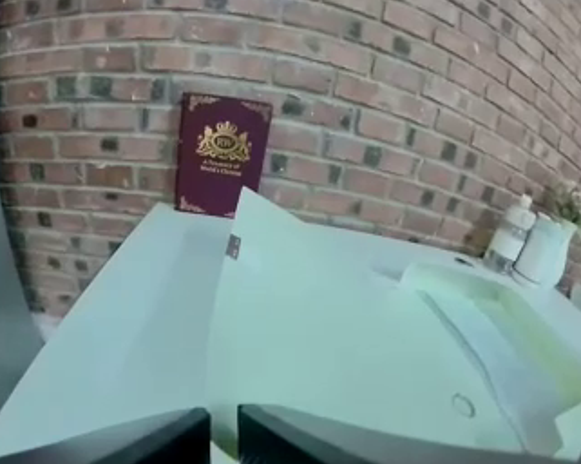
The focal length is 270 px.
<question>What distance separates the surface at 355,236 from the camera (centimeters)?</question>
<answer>61.2</answer>
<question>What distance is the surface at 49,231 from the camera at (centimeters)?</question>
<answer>48.4</answer>
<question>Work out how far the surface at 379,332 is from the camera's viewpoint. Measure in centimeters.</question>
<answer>30.4</answer>
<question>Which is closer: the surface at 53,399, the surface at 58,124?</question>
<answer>surface at 53,399</answer>
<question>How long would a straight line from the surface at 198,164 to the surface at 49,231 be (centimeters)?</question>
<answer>40.9</answer>
